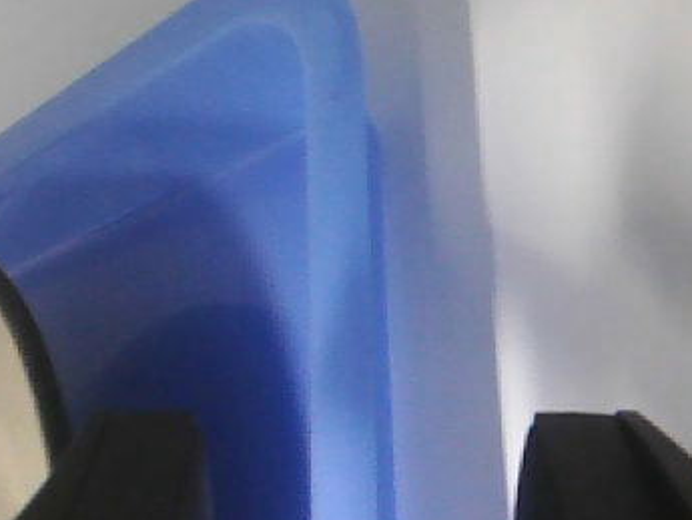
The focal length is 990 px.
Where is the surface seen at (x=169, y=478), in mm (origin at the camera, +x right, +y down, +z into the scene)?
(-17, 22, 100)

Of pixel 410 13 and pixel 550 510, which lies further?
pixel 410 13

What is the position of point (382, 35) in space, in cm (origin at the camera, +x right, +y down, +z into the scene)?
(0.8, -5.2, 22.5)

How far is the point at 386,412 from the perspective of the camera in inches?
6.26

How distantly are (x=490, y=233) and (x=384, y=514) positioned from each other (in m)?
0.061

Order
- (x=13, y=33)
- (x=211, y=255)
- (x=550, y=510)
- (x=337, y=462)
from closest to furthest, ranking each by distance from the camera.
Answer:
(x=550, y=510) → (x=337, y=462) → (x=211, y=255) → (x=13, y=33)

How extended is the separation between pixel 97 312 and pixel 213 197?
0.058 m

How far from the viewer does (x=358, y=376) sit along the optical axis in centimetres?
16.0

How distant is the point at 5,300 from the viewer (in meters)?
0.201

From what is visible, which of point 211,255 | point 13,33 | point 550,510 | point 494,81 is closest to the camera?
point 550,510

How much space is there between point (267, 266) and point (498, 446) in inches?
3.01

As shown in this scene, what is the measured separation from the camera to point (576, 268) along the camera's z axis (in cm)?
17.4

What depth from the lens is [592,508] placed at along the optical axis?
9.5cm

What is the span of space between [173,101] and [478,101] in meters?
0.079

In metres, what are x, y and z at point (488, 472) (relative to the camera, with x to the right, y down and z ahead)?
(0.026, 0.038, 0.179)

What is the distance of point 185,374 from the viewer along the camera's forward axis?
0.247 m

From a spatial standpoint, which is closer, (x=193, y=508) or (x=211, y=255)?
(x=193, y=508)

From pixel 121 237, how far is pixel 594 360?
15.4 cm

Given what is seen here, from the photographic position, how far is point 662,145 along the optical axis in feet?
0.547

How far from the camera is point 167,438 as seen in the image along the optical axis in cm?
10.7

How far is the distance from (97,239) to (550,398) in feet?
0.527

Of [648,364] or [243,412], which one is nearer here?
[648,364]

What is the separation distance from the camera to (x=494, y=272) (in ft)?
0.614
